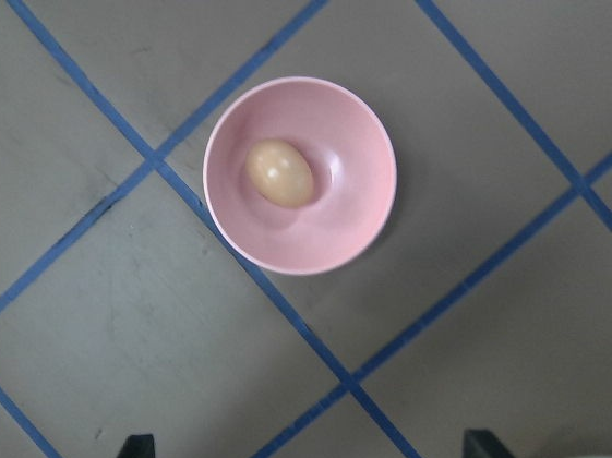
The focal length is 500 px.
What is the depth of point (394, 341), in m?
0.395
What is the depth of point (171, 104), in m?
0.408
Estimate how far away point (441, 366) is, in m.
0.392
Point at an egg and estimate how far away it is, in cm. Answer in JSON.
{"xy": [278, 171], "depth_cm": 37.3}
